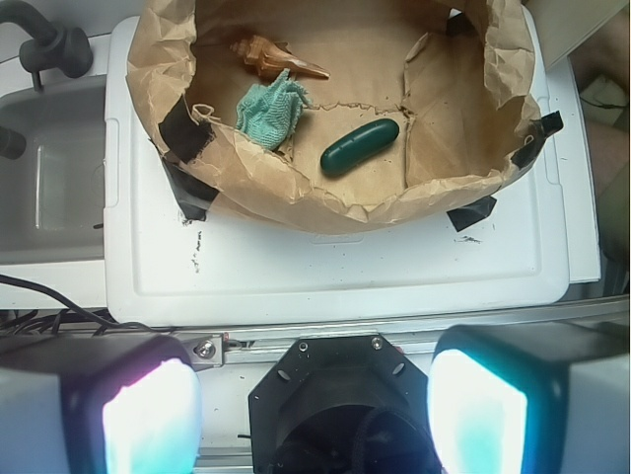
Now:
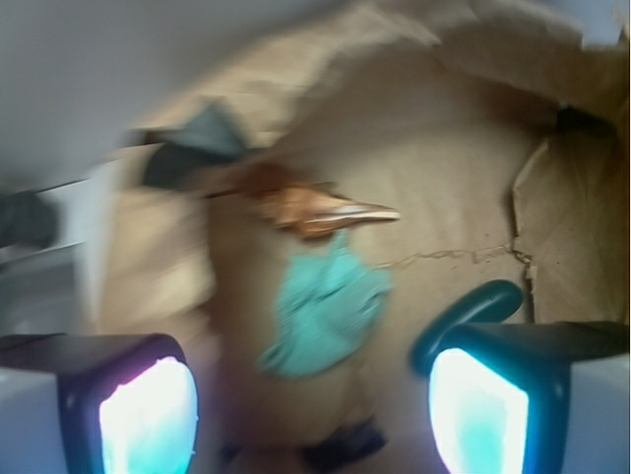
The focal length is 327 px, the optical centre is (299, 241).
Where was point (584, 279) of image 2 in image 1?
[449, 135]
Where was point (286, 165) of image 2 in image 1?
[258, 30]
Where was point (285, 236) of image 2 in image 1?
[251, 76]
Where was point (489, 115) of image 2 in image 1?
[401, 19]
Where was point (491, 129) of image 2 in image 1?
[402, 30]
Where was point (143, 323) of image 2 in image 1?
[158, 43]
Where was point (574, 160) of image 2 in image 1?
[454, 55]
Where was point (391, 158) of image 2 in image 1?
[331, 38]
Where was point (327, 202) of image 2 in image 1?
[280, 53]
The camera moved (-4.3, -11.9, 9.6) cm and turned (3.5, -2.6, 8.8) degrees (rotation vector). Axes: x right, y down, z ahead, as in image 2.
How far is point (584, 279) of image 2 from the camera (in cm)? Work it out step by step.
Same point in image 1: (449, 135)
Lens distortion: too large to triangulate
Depth by eye ≈ 18.2 cm
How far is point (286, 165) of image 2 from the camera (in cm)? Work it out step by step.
Same point in image 1: (258, 30)
Lens distortion: too large to triangulate
Depth by eye ≈ 20.2 cm
